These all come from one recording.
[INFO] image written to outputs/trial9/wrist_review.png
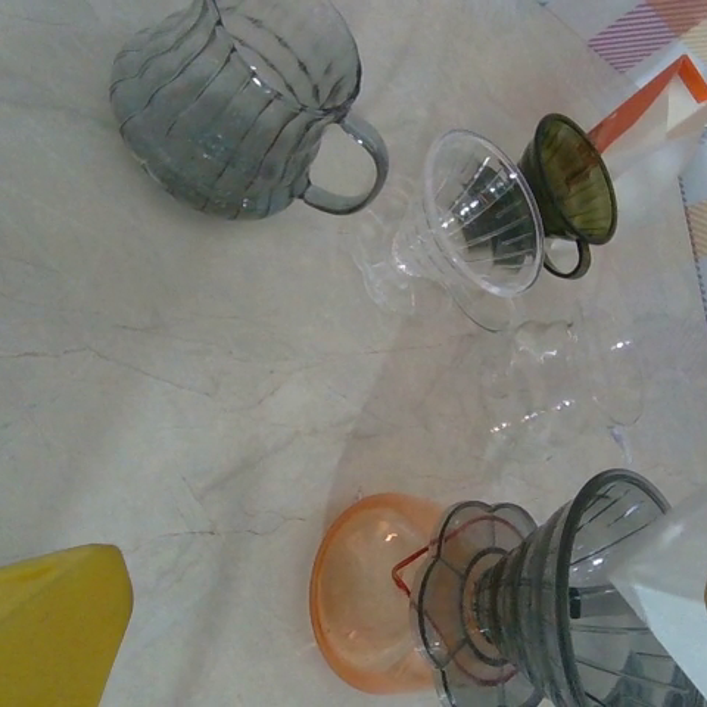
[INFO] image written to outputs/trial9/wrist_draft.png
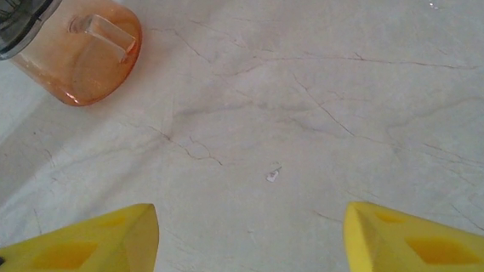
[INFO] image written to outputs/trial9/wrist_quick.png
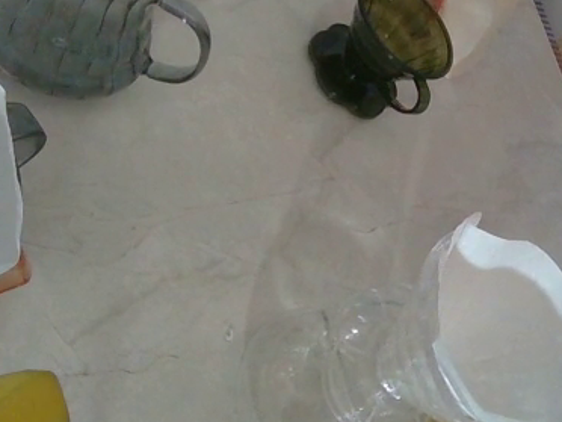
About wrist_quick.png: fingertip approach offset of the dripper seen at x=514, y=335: 5.8 in
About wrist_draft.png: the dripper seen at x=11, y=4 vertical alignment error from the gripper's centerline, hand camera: Up: 1.1 in
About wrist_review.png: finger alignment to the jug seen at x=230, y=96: Left: 3.1 in, then up: 2.5 in
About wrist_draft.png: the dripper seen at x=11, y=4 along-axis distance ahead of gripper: 6.4 in
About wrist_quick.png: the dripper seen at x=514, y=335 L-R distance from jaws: Right: 2.9 in
